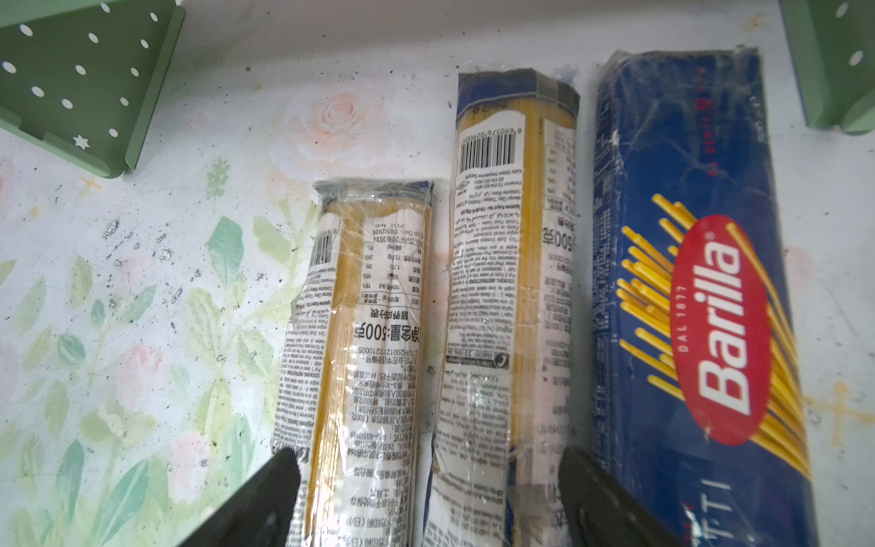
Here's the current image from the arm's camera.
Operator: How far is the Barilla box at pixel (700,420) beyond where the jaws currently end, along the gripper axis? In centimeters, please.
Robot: 2
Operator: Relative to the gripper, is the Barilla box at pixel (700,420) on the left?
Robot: no
